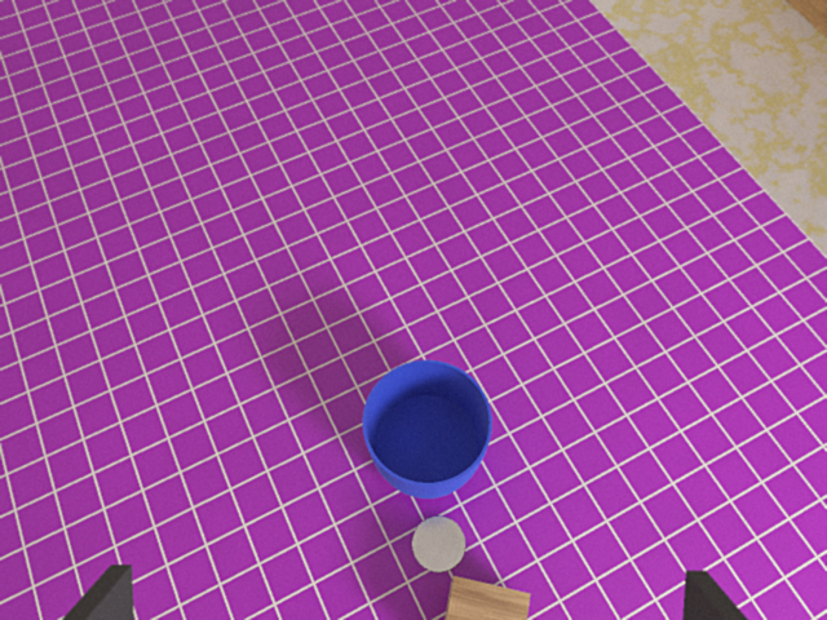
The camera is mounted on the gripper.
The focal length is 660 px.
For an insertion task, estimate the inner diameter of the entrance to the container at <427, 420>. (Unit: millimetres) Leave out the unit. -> 48
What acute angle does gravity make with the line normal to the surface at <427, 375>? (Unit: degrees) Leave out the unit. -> 88
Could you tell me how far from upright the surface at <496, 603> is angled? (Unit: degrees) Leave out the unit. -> 90
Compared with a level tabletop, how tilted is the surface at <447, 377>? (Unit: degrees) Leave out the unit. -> 89
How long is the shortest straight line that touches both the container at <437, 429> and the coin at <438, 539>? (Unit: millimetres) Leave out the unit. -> 7
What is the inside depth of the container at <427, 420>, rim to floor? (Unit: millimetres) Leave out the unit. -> 36
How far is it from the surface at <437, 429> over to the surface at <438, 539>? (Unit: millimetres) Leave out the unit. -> 46
